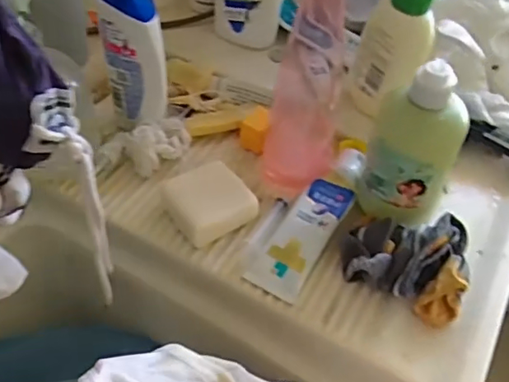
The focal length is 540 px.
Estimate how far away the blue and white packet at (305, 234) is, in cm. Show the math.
Edges: (325, 180), (261, 288)
Actual span: about 11.0 cm
Span in the image = sqrt((325 - 261)^2 + (288 - 180)^2) = 126 px
Distance from the camera = focal length * actual span / span in the image = 540 * 11.0 / 126 = 47.1 cm
